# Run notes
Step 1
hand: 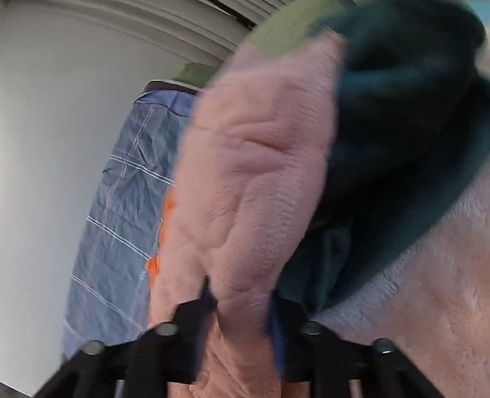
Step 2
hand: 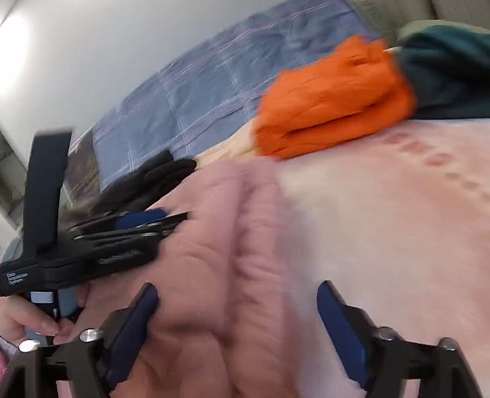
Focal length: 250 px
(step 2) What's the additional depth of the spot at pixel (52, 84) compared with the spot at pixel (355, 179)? The depth gap between the spot at pixel (355, 179) and the farther spot at pixel (52, 84) is 91.1 cm.
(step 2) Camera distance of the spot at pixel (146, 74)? Along the camera's viewing axis, the spot at pixel (146, 74) is 115.3 cm out.
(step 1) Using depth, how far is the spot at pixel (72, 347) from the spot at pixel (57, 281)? The spot at pixel (72, 347) and the spot at pixel (57, 281) are 35.9 cm apart.
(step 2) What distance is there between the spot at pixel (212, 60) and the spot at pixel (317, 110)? The actual distance between the spot at pixel (212, 60) and the spot at pixel (317, 110) is close to 94.1 cm.
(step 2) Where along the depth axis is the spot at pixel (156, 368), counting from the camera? Along the camera's viewing axis, the spot at pixel (156, 368) is 8.5 cm out.
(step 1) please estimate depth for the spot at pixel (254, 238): The spot at pixel (254, 238) appears at a camera distance of 8.8 cm.
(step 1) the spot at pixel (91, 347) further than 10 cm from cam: No
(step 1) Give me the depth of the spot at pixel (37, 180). The range from the camera to the spot at pixel (37, 180) is 91.0 cm.
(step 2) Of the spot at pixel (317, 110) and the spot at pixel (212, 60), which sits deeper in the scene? Of the spot at pixel (317, 110) and the spot at pixel (212, 60), the one with the larger depth is the spot at pixel (212, 60).
